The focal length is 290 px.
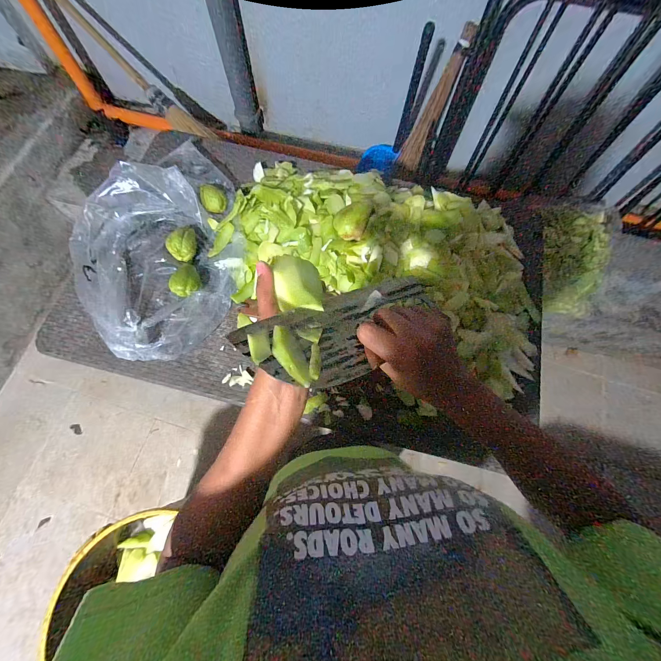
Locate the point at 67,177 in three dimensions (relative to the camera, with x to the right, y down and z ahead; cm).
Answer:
(-121.8, -71.0, 133.4)

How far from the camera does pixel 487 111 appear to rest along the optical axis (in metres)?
1.011

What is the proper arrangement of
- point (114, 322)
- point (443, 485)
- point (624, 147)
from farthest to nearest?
1. point (624, 147)
2. point (114, 322)
3. point (443, 485)

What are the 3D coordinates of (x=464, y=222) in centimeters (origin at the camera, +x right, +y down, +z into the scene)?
(30.4, -24.5, 65.7)

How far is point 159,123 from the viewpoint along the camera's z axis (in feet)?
4.539

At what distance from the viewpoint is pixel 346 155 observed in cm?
134.7

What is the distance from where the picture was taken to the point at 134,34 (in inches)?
45.64

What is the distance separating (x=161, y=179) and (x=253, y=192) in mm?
219

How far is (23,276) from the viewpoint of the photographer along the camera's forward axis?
1.301 metres

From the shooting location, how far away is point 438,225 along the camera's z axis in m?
0.644

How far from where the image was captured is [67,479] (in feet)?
3.998

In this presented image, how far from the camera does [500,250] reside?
2.375ft

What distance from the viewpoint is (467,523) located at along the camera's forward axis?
0.216m

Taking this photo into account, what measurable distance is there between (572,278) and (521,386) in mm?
730

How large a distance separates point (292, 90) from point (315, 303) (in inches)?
54.51

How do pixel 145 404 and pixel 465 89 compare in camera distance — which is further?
pixel 145 404

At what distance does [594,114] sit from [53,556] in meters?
2.471

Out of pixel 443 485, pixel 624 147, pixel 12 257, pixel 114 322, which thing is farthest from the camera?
pixel 12 257

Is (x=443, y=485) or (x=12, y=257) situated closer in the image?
(x=443, y=485)

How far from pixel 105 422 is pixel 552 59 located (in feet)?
7.025

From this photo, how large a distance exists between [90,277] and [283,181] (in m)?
0.513

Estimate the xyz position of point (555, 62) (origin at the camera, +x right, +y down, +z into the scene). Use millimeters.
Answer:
(687, -817, 880)

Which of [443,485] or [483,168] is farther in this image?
[483,168]
